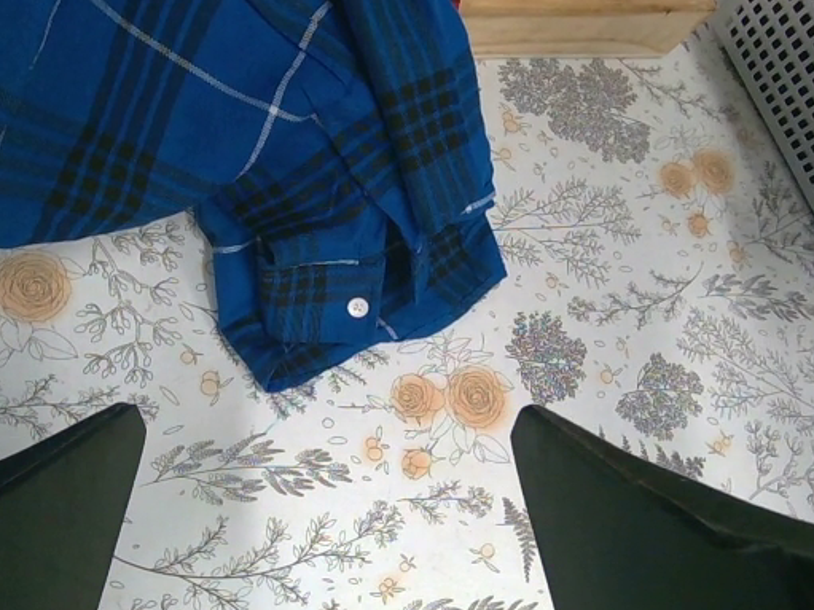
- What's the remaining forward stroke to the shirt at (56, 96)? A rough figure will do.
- Approx. 13 cm
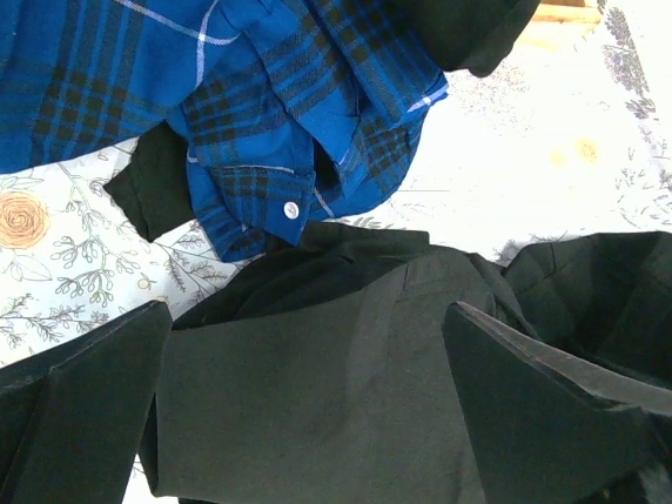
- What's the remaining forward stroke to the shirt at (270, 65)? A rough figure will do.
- Approx. 14 cm
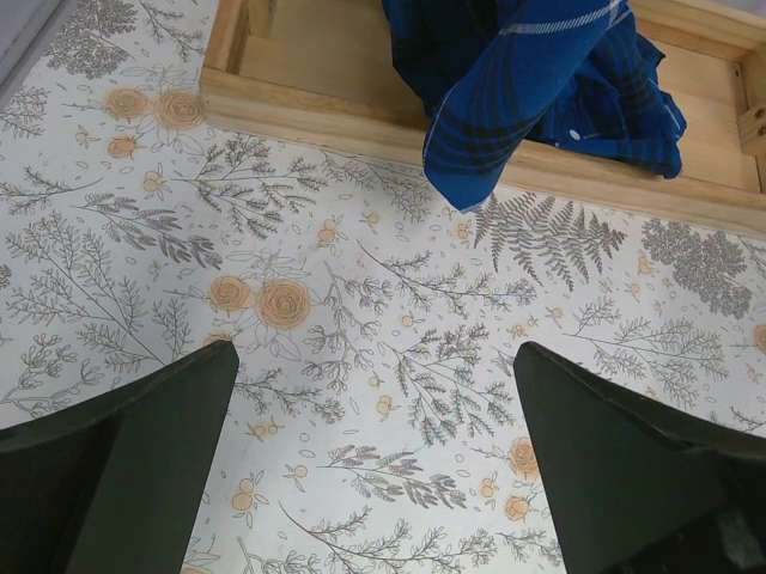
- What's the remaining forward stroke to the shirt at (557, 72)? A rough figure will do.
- Approx. 10 cm
